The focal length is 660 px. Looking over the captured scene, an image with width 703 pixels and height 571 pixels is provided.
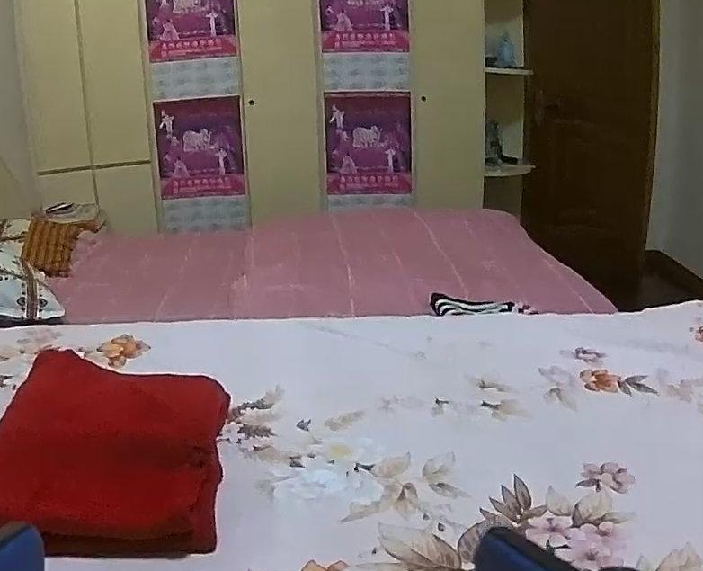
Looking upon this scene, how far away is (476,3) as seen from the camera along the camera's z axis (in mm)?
2721

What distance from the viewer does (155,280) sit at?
197.2 cm

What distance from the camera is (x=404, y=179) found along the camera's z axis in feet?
9.730

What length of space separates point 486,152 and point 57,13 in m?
2.076

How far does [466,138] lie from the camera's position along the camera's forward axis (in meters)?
2.933

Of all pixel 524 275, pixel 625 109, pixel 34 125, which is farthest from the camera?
pixel 625 109

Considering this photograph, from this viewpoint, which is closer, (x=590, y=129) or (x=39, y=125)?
(x=39, y=125)

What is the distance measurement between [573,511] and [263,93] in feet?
8.317

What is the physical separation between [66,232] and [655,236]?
308.8cm

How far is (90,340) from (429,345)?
0.434m

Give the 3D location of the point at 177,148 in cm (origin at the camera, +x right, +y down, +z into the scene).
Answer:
(-73.5, -60.3, 279.3)

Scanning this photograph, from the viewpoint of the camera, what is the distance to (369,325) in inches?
33.59

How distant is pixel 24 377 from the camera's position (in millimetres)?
719

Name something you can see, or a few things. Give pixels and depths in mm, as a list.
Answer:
- cloth [102,460]: 543 mm
- pink bed [335,263]: 1917 mm

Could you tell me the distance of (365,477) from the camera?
1.866 ft

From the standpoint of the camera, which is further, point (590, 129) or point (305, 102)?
point (590, 129)

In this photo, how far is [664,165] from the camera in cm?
342.4

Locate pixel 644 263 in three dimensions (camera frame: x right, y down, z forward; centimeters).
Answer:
(168.1, -16.1, 358.9)
